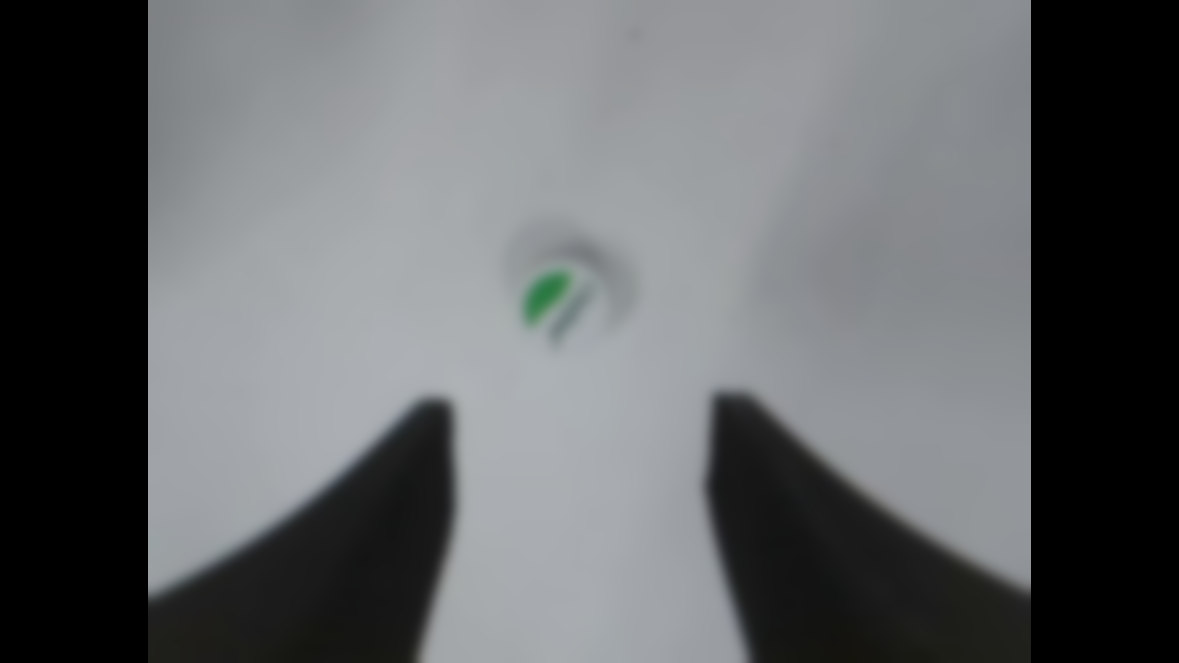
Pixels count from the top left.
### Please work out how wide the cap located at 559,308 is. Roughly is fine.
3 cm

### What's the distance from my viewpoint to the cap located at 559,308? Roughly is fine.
20 cm

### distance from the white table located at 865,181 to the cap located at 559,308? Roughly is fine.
10 cm

